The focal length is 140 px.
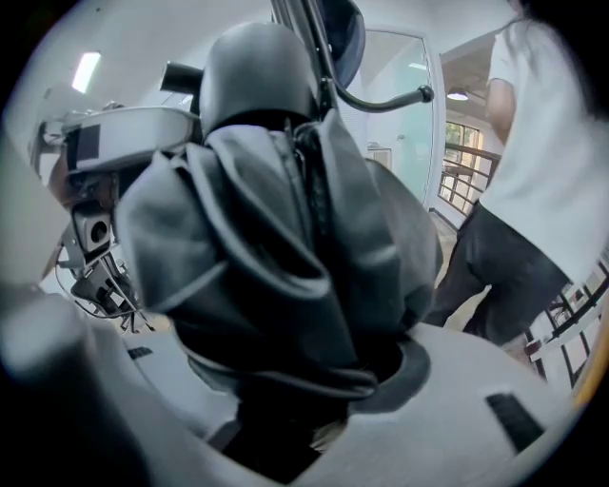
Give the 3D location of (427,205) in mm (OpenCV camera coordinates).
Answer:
(1759, -489, 1707)

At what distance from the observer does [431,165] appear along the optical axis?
1.38 metres

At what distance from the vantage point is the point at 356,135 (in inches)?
54.47

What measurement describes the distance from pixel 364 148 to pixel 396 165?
1405 millimetres

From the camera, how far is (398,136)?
1.94 m

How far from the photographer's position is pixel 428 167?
4.781ft

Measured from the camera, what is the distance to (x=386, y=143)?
2.36m

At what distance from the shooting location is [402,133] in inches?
70.94

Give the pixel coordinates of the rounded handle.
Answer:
(256,71)

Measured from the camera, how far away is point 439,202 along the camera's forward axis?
162.1 cm

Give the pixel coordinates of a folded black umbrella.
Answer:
(284, 248)

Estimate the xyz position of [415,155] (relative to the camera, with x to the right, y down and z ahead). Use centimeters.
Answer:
(162.4, -126.5, 167.0)

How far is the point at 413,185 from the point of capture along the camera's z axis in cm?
191.7
